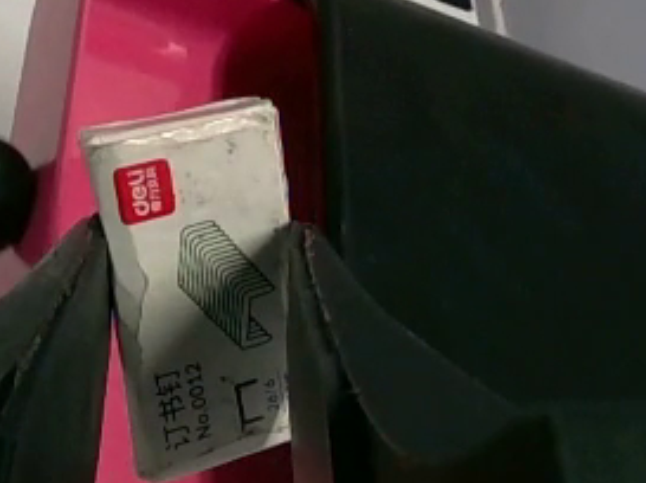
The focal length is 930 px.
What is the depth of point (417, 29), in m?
0.283
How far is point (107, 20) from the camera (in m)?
0.293
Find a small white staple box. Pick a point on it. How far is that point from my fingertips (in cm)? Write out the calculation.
Where the fingertips would meet: at (202, 247), depth ≈ 14.9 cm
Small white staple box: at (190, 188), depth ≈ 14.3 cm
Ahead = object depth - fingertip depth = 14.3 - 14.9 = -0.6 cm
Right of the fingertips ≈ -0.2 cm
Down from the fingertips ≈ -1.0 cm
Total distance = sqrt(ahead^2 + right^2 + down^2) = sqrt((-0.6)^2 + (-0.2)^2 + (-1.0)^2) = 1.2 cm
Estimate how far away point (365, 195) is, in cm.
24.3
